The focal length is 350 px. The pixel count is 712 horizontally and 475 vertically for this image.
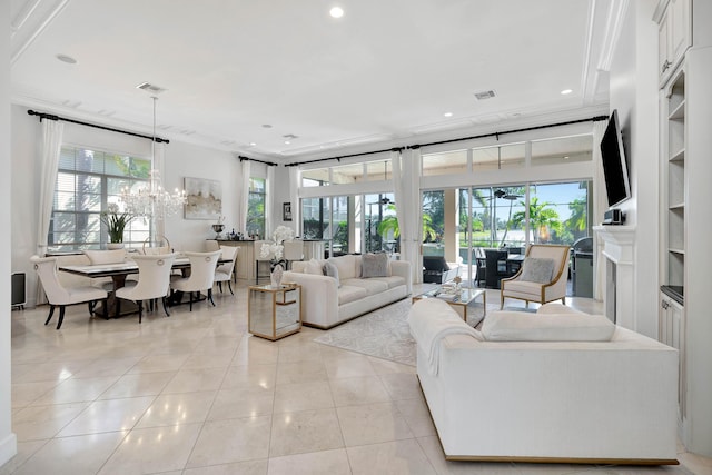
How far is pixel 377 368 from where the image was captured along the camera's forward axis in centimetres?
306

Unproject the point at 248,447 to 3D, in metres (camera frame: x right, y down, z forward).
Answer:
(-0.61, 1.19, 1.96)

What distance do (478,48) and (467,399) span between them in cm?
369

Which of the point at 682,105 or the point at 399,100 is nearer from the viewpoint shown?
the point at 682,105

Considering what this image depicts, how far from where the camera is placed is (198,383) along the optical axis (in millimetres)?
2771

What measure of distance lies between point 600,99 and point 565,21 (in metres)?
2.65

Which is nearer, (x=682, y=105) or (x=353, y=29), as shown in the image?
(x=682, y=105)

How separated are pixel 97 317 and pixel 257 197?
16.7 ft

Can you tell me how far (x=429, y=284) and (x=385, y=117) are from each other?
3620mm

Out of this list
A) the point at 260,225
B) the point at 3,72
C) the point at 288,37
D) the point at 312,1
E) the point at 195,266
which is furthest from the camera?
the point at 260,225

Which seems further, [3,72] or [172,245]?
[172,245]

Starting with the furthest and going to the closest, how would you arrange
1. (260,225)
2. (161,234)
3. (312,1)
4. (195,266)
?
1. (260,225)
2. (161,234)
3. (195,266)
4. (312,1)

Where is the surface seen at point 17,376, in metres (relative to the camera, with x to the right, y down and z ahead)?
(-2.81, 1.16, 2.87)

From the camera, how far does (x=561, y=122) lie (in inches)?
239

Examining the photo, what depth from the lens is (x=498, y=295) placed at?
20.6ft

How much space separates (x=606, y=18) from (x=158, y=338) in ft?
18.6

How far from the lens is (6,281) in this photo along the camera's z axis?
185 cm

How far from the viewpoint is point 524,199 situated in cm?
652

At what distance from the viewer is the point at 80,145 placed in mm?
6008

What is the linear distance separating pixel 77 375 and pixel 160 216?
15.2ft

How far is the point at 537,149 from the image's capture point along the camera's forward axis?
6.41 m

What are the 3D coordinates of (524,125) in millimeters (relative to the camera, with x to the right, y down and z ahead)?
(3104, -2069, 6355)

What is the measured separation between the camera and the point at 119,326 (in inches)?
171
